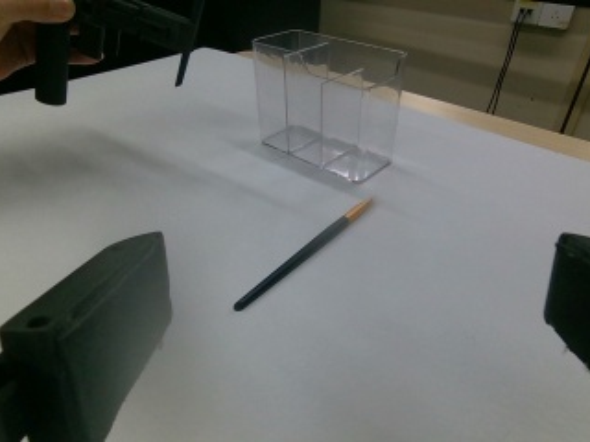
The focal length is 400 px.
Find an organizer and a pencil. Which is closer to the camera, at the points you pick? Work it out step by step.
Organizer: at (310, 102), depth ~ 33.5 cm
Pencil: at (338, 225), depth ~ 29.5 cm
Depths: 29.5 < 33.5
Closer: pencil
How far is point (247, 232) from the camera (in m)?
0.295
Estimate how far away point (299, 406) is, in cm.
19.1
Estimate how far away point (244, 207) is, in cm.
32.0
